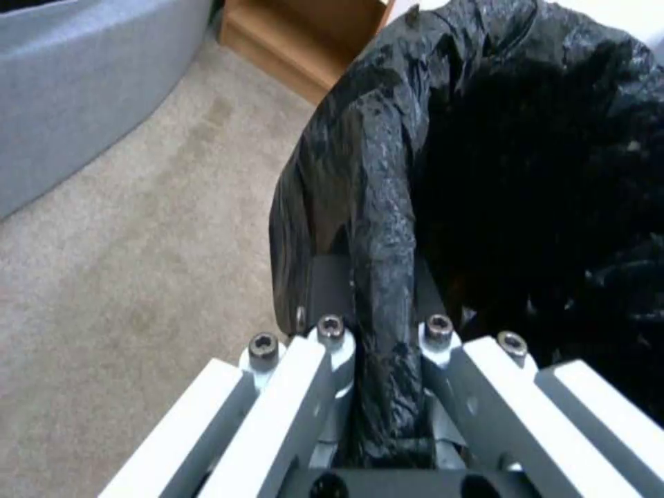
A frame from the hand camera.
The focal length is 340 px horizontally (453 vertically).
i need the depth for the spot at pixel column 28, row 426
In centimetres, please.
35.3
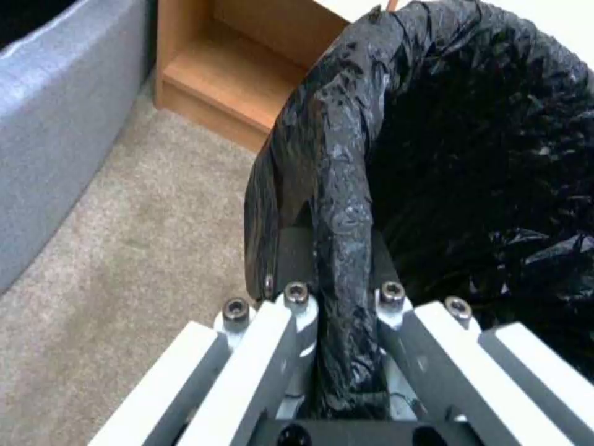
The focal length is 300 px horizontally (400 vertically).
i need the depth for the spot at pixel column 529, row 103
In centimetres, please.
17.4
